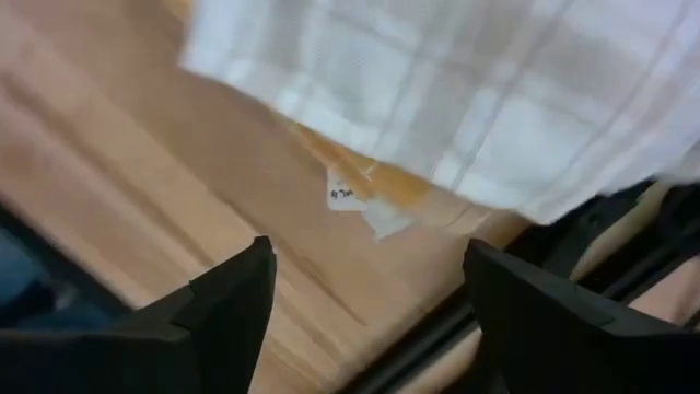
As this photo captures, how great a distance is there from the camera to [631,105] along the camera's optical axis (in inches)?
5.40

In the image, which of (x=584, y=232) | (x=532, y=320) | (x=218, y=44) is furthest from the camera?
(x=584, y=232)

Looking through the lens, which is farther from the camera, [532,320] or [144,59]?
[144,59]

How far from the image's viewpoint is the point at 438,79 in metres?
0.146

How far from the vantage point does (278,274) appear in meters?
0.255

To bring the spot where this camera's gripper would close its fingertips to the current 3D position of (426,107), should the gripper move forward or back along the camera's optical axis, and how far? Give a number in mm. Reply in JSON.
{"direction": "forward", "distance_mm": 40}

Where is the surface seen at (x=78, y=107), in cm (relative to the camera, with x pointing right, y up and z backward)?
(-17.8, 6.0, -23.1)

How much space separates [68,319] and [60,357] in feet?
0.995

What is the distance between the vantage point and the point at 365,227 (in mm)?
244

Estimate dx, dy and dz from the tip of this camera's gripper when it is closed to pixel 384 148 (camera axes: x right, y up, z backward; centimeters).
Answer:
(0.6, 4.1, -4.8)

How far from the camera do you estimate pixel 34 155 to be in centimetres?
23.9

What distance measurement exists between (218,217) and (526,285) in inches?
8.41

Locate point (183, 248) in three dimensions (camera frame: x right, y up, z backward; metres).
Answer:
(-0.118, -0.036, -0.253)

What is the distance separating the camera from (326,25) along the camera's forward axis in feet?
0.483

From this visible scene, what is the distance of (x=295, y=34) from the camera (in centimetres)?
15.2

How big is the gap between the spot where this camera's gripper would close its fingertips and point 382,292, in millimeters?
156

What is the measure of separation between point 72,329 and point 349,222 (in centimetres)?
22.7

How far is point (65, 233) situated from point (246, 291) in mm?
250

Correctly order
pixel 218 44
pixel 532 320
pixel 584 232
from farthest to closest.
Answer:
1. pixel 584 232
2. pixel 218 44
3. pixel 532 320

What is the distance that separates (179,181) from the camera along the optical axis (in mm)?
241

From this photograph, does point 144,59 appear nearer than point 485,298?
No

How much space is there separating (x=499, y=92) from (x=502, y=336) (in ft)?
0.322

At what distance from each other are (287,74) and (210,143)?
102 mm

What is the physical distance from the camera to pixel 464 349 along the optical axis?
0.819ft

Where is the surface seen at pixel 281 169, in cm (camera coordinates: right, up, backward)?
(-4.4, 2.0, -23.6)

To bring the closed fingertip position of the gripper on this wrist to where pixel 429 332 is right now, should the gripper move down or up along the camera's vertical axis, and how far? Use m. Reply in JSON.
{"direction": "down", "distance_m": 0.073}
